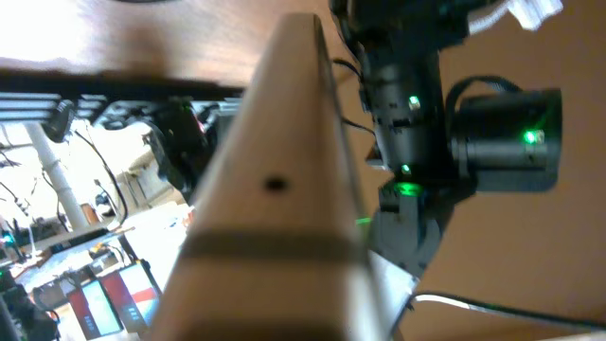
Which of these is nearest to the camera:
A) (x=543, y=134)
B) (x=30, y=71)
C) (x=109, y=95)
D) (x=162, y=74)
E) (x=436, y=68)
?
(x=543, y=134)

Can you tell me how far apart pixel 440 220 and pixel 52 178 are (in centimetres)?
172.7

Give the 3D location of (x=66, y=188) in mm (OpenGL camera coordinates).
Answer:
(-1099, -77, -1410)

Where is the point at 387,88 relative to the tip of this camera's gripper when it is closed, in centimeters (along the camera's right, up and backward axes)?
(6.1, 9.3, -12.5)

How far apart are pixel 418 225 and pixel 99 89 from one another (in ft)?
1.19

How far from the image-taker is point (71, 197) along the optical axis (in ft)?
4.60

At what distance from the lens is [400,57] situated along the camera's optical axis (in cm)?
19.6

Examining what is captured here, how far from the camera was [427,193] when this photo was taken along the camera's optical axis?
23.6 cm

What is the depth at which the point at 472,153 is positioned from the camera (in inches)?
8.65

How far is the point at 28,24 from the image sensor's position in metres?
0.24

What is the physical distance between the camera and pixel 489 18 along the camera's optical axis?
202 millimetres

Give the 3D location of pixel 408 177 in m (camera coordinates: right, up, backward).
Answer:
(0.086, -0.005, -0.253)

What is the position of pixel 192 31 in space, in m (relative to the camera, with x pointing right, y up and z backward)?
(-0.125, 0.158, -0.345)

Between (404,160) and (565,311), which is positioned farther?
(565,311)

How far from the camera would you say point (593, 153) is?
0.58 meters

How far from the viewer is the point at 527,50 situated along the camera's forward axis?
598 millimetres

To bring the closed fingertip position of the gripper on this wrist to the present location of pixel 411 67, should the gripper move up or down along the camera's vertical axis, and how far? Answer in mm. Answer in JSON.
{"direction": "up", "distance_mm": 104}

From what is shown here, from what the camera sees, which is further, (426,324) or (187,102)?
(426,324)

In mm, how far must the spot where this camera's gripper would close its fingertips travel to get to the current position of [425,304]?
866

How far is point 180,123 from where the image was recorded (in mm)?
436

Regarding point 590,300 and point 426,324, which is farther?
point 426,324

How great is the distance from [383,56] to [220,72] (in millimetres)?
332

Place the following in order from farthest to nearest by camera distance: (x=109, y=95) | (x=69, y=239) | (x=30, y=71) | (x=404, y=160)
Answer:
(x=69, y=239), (x=109, y=95), (x=30, y=71), (x=404, y=160)

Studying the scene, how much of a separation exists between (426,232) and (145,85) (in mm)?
375

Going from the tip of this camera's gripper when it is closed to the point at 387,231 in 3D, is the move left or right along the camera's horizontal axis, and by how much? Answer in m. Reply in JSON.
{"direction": "right", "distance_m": 0.070}

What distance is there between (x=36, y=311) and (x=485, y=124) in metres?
1.03

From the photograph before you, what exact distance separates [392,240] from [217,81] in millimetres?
377
